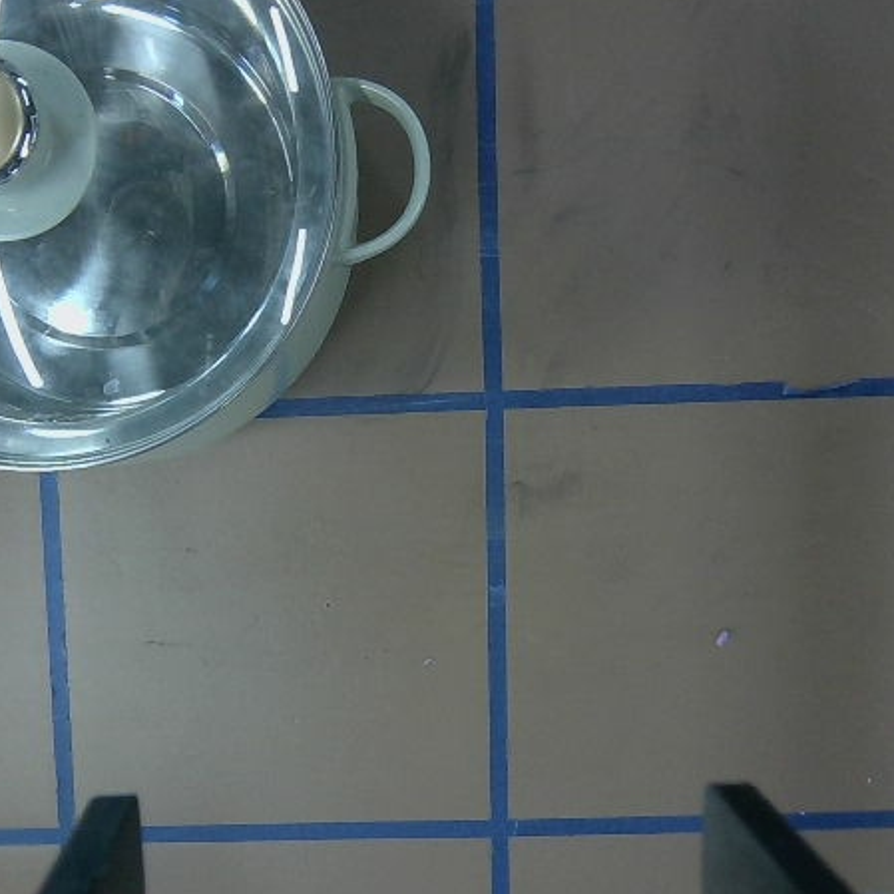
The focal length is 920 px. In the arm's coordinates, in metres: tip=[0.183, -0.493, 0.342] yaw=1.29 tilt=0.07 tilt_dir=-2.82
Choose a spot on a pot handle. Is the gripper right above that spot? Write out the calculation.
Pot handle: at (353, 90)
Where the gripper would land: (397, 554)
Offset right in the image: about -0.016 m
Offset up in the image: about 0.200 m
Image right, in the arm's axes = (cos(yaw), sin(yaw)) = (cos(1.29), sin(1.29)) = (0.277, 0.961)
Image up, in the arm's axes = (-sin(yaw), cos(yaw)) = (-0.961, 0.277)
Move = offset right * image right + offset up * image up = -0.016 * (0.277, 0.961) + 0.200 * (-0.961, 0.277) = (-0.197, 0.040) m
Target = tip + move = (0.183, -0.493) + (-0.197, 0.040) = (-0.014, -0.453) m
Distance to move = sqrt((-0.197)^2 + 0.040^2) = 0.201 m
Lined up (within 0.02 m)? 0.201 >= 0.02, so no
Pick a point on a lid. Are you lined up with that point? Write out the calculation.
Lid: at (34, 210)
Where the gripper would land: (397, 554)
Offset right in the image: about -0.125 m
Offset up in the image: about 0.144 m
Image right, in the arm's axes = (cos(yaw), sin(yaw)) = (cos(1.29), sin(1.29)) = (0.277, 0.961)
Image up, in the arm's axes = (-sin(yaw), cos(yaw)) = (-0.961, 0.277)
Move = offset right * image right + offset up * image up = -0.125 * (0.277, 0.961) + 0.144 * (-0.961, 0.277) = (-0.173, -0.080) m
Target = tip + move = (0.183, -0.493) + (-0.173, -0.080) = (0.010, -0.573) m
Distance to move = sqrt((-0.173)^2 + (-0.080)^2) = 0.191 m
Lined up (within 0.02 m)? 0.191 >= 0.02, so no
